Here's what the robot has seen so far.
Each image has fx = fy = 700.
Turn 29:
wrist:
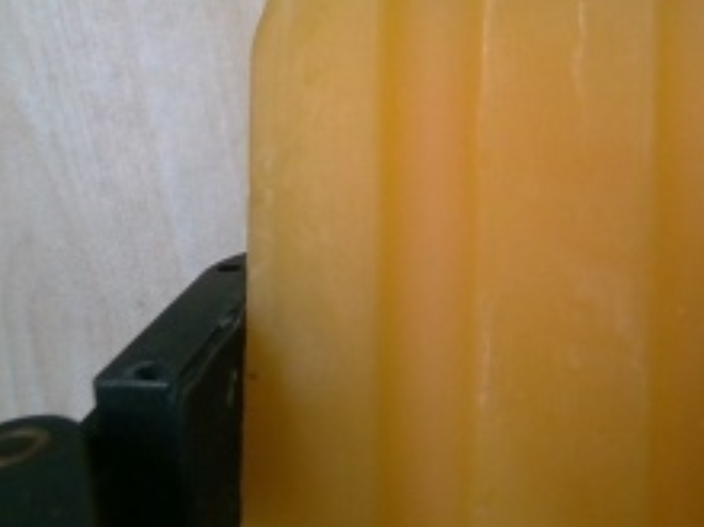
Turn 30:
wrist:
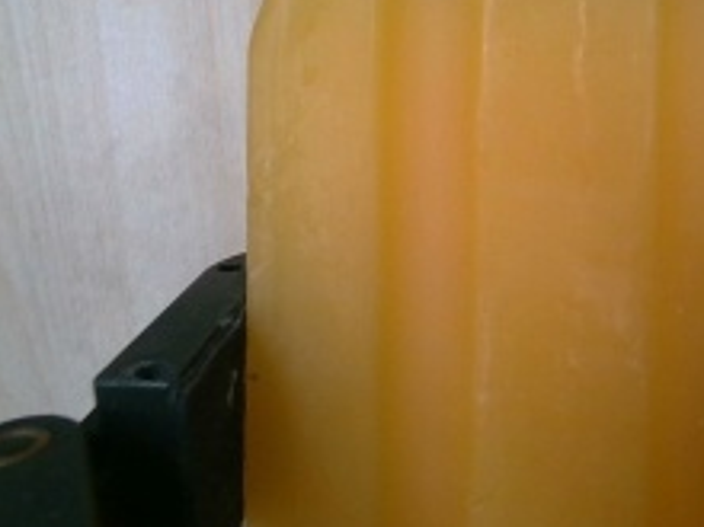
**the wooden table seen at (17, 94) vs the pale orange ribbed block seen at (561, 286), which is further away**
The wooden table.

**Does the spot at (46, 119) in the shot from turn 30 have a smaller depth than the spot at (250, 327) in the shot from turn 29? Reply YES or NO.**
NO.

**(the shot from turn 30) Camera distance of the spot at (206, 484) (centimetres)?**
~7.3cm.

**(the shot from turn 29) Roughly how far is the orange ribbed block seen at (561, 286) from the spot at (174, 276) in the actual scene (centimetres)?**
~14.2cm.

